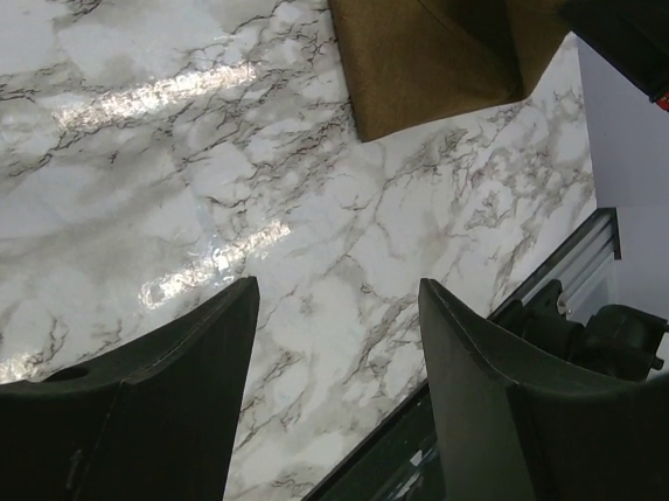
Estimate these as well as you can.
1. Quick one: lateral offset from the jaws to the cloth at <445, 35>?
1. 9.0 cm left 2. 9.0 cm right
2
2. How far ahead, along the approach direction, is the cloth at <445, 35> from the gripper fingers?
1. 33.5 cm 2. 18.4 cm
1
